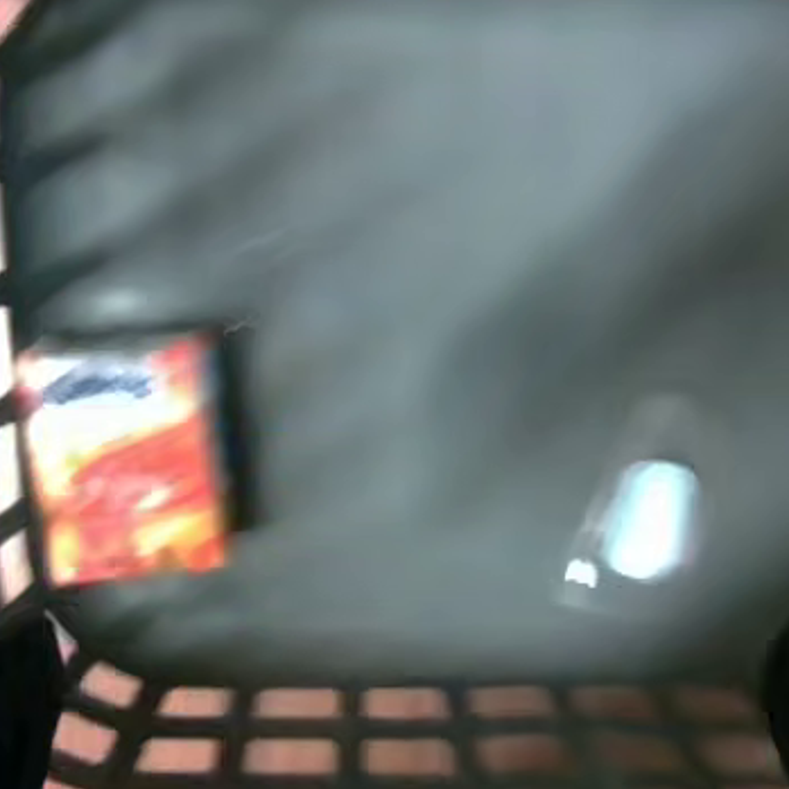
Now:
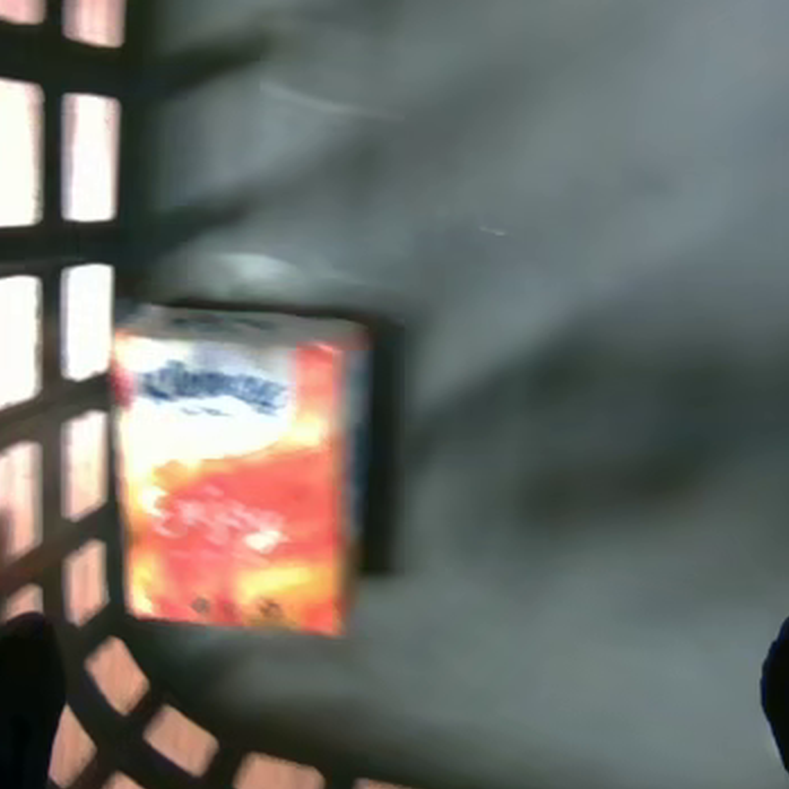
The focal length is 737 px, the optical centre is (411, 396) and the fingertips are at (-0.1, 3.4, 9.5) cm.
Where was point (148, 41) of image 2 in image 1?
[13, 145]
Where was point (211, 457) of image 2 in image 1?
[105, 442]
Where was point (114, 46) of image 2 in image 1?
out of view
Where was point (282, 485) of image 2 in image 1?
[163, 454]
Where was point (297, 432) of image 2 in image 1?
[169, 412]
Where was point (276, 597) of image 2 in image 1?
[170, 544]
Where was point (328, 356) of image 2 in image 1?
[186, 350]
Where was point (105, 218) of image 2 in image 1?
out of view
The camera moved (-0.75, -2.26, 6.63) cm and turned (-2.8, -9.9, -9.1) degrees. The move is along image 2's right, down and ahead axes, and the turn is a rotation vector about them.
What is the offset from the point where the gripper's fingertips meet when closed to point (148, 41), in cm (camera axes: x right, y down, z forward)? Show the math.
Same point in image 1: (13, 145)
Lens distortion: small
Without the rotation = (13, 145) rotated by (2.8, 9.9, 9.1) degrees = (202, 76)
Shift in x = 202 - 148 = 54 px
Pixels from centre = 202 - 411 = -209 px
Depth = (focal length * move right - pixels from centre * move ahead) / shift = (737 * (-0.75) - (-209) * 6.63) / 54 = (-552.75 - (-1385.67)) / 54 = 832.92 / 54 = 15.4 cm
Right of the camera = (x - centre x) * depth / focal length = (148 - 411) * 15.4 / 737 = -5.5 cm
Down from the camera = (y - centre y) * depth / focal length = (41 - 396) * 15.4 / 737 = -7.4 cm
Offset = (right, down, depth) - fingertips = (-5.5, -7.4, 15.4) - (-0.1, 3.4, 9.5) = (-5.4, -10.8, 5.9) cm
Between the fingers? no
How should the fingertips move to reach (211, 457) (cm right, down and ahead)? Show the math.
Same point in image 1: (105, 442)
Lens distortion: small
Without the rotation = (105, 442) rotated by (2.8, 9.9, 9.1) degrees = (245, 368)
Shift in y = 368 - 457 = -89 px
Pixels from centre = 368 - 396 = -28 px
Depth = (focal length * move down - pixels from centre * move ahead) / shift = (737 * (-2.26) - (-28) * 6.63) / (-89) = (-1665.62 - (-185.64)) / (-89) = -1479.98 / (-89) = 16.6 cm
Right of the camera = (x - centre x) * depth / focal length = (211 - 411) * 16.6 / 737 = -4.5 cm
Down from the camera = (y - centre y) * depth / focal length = (457 - 396) * 16.6 / 737 = 1.4 cm
Offset = (right, down, depth) - fingertips = (-4.5, 1.4, 16.6) - (-0.1, 3.4, 9.5) = (-4.4, -2.0, 7.1) cm
Between the fingers? no
